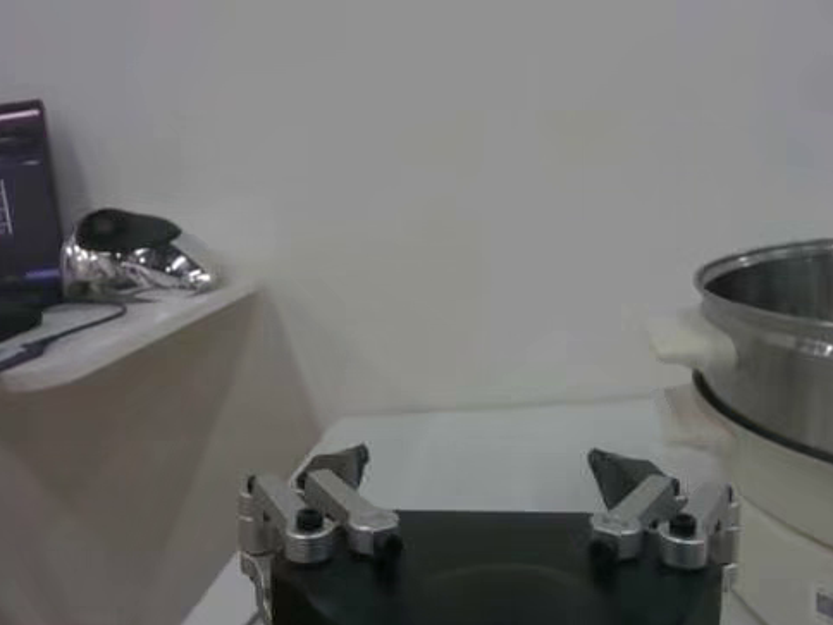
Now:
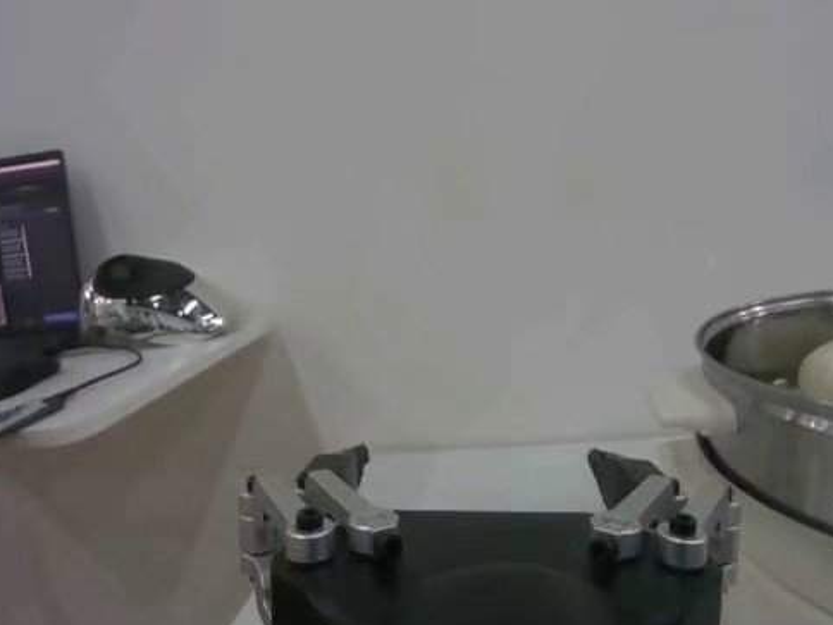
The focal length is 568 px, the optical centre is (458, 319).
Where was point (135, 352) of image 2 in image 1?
[119, 305]
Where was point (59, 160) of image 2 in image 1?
[38, 110]
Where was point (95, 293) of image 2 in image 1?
[77, 248]
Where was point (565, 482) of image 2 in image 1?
[557, 440]
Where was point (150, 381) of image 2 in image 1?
[135, 330]
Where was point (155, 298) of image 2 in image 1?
[140, 252]
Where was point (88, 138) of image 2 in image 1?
[69, 88]
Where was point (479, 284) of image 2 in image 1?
[472, 242]
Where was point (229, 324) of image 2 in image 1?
[217, 280]
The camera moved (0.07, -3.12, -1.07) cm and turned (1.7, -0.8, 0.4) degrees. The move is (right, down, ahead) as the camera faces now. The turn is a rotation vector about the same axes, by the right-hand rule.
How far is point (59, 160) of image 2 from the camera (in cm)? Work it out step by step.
In image 1: (38, 110)
Lens distortion: small
Without the rotation = (38, 110) rotated by (-1.7, 0.8, -0.4) degrees = (53, 134)
Parallax in y = 134 − 160 = -26 px
Pixels from centre = 134 − 319 = -185 px
Depth = (focal length × move down − pixels from centre × move ahead) ÷ parallax = (568 × (-3.12) − (-185) × (-1.07)) ÷ (-26) = (-1772.16 − 197.95) ÷ (-26) = -1970.11 ÷ (-26) = 75.8 cm
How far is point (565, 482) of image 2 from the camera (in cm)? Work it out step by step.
In image 1: (557, 440)
Lens distortion: small
Without the rotation = (557, 440) rotated by (-1.7, 0.8, -0.4) degrees = (567, 457)
Parallax in y = 457 − 482 = -25 px
Pixels from centre = 457 − 319 = 138 px
Depth = (focal length × move down − pixels from centre × move ahead) ÷ parallax = (568 × (-3.12) − 138 × (-1.07)) ÷ (-25) = (-1772.16 − (-147.66)) ÷ (-25) = -1624.5 ÷ (-25) = 65.0 cm
